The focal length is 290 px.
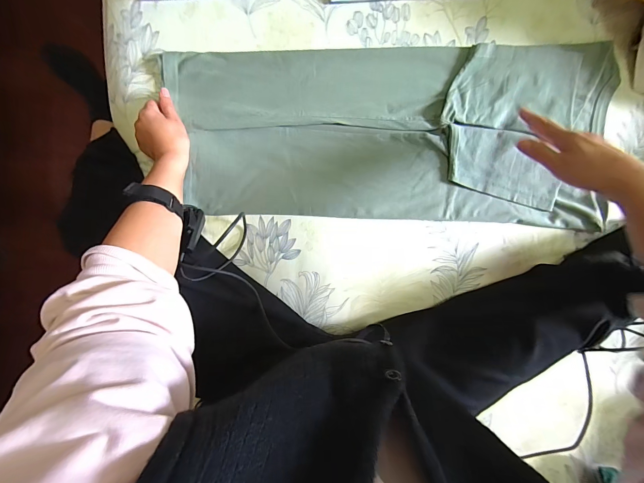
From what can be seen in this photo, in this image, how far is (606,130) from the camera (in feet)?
1.690

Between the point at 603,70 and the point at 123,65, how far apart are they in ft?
2.694

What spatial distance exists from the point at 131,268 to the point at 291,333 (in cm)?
23.5

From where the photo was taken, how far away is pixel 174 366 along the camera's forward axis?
243 mm

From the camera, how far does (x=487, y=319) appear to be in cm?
45.1

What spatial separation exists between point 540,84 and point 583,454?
0.683 meters

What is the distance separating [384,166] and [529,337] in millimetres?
340

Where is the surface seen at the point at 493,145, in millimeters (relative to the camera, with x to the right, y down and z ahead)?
(297, -166, 504)

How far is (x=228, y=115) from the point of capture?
49.0 centimetres

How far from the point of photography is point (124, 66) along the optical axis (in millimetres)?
504

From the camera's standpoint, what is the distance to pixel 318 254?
0.513 m

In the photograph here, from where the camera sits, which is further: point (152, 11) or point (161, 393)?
point (152, 11)

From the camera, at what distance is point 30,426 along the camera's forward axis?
0.511 ft

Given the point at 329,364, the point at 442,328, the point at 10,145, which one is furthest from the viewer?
the point at 10,145

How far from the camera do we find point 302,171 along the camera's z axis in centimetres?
49.5

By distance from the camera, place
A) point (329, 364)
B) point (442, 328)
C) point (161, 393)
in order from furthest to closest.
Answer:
point (442, 328) > point (329, 364) > point (161, 393)

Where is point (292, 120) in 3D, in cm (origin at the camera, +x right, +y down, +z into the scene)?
(-5.0, -20.5, 49.3)

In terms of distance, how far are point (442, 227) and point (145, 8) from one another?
0.633 metres

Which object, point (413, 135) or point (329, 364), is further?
point (413, 135)

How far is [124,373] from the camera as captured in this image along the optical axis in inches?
7.65

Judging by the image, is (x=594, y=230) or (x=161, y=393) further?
(x=594, y=230)

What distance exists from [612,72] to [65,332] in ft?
2.698

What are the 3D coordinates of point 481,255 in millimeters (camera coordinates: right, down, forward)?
(282, 25, 518)
